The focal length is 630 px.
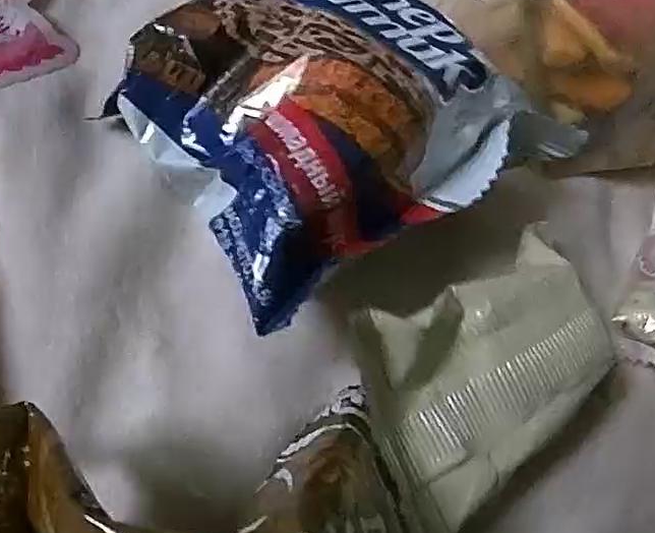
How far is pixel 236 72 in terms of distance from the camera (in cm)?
11.1

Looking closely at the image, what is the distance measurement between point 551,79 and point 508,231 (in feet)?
0.13

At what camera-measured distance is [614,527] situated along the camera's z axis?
11.1 centimetres

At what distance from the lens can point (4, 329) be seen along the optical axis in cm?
9.8

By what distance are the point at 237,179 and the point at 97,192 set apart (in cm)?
3.1

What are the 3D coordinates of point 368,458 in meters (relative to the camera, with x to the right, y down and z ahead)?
(0.006, 0.027, 0.086)

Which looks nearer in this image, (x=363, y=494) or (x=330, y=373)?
(x=363, y=494)

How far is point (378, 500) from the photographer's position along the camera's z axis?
82mm

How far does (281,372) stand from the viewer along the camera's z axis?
0.11m

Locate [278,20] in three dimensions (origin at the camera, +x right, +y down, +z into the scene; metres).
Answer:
(-0.007, -0.047, 0.114)

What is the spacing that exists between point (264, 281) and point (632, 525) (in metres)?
0.09

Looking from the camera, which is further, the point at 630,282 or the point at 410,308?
the point at 630,282

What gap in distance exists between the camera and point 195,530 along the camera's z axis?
0.09m

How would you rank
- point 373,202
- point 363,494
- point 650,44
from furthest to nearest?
point 650,44 > point 373,202 > point 363,494

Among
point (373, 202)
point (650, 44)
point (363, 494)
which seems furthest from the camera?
point (650, 44)

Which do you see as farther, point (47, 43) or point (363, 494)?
point (47, 43)

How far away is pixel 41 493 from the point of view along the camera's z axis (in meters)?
0.07

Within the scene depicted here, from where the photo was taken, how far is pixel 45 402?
9.4 centimetres

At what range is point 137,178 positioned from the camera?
0.12m

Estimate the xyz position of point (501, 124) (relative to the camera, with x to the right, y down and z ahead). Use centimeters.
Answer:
(3.4, -2.8, 11.5)

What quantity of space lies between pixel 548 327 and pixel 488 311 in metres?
0.01

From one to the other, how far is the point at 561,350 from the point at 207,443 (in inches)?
2.48
